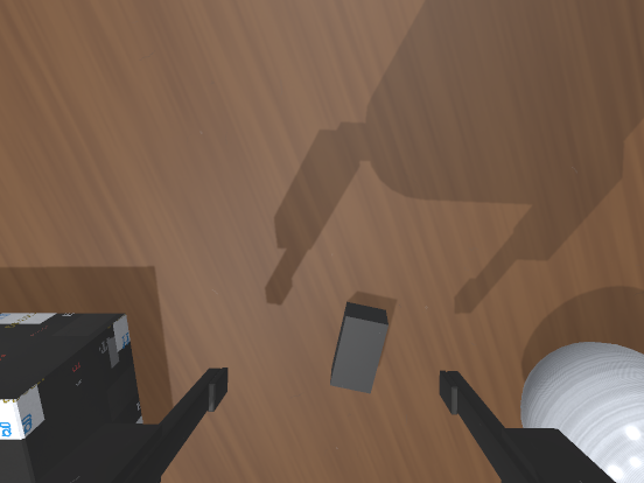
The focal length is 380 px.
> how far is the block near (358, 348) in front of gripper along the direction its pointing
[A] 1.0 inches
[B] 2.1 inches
A
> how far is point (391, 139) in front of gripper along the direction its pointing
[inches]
0.6 inches
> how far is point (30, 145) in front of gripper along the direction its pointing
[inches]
0.9 inches
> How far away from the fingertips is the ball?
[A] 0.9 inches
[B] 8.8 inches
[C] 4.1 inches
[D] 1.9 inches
C
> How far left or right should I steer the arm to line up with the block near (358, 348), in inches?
right: 0.4 inches
